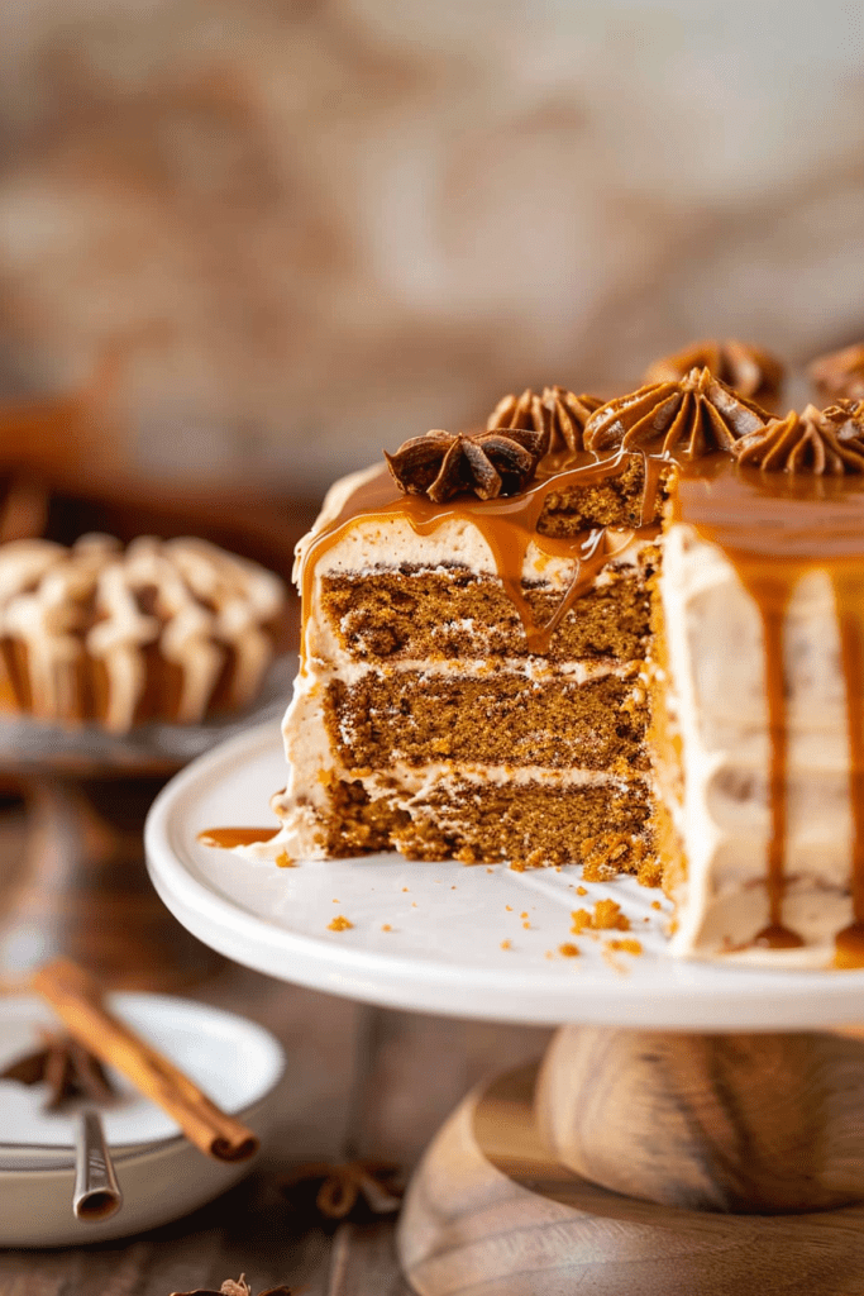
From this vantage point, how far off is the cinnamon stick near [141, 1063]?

The camera is 53.7 cm from the cinnamon stick near [141, 1063].

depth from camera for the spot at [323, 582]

Somewhere near 48.8 cm.

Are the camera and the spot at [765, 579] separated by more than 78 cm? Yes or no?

No

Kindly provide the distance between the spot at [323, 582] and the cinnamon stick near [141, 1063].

Close to 15.4 cm.

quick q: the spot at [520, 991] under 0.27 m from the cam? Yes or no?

No

